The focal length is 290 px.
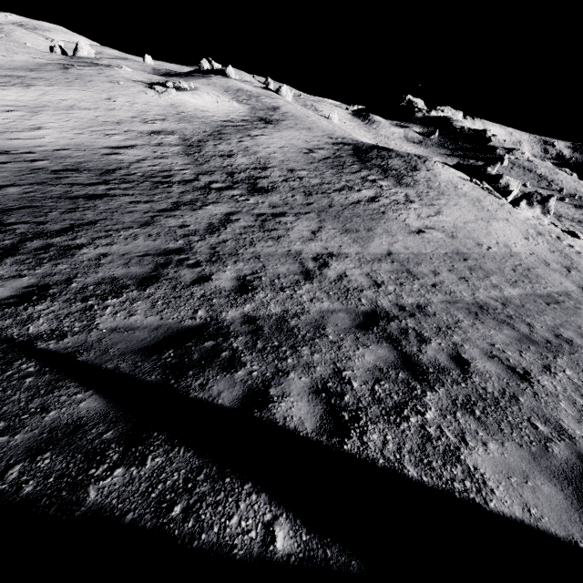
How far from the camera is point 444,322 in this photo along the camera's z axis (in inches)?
282

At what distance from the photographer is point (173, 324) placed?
5.35 m

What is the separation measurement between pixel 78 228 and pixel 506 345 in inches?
466

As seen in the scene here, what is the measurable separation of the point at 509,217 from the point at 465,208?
142 inches

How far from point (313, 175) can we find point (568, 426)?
68.3 ft

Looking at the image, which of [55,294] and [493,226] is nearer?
[55,294]

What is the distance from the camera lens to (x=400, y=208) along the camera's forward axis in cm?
1831

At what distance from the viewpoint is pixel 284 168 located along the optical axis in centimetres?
2255

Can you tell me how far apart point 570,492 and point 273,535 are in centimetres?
343

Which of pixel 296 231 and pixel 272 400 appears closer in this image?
pixel 272 400

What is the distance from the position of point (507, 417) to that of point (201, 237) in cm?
900

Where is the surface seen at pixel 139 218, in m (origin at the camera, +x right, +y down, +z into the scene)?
(-5.38, -2.60, 10.34)

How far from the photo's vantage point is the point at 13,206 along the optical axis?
9742 mm

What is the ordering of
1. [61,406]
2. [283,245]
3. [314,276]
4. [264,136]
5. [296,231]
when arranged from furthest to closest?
[264,136] > [296,231] > [283,245] > [314,276] > [61,406]

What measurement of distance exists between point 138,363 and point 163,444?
1.59 meters

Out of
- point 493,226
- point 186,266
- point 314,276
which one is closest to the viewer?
point 186,266

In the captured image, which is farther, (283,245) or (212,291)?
(283,245)

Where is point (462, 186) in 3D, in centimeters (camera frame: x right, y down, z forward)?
(1512, -932, 2581)

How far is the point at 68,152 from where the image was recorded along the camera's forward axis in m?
17.2

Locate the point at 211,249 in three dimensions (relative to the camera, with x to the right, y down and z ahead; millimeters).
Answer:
(-2467, -1311, 9023)

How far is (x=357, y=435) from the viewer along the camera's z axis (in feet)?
11.3

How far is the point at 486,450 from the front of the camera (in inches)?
143

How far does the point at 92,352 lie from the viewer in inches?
168
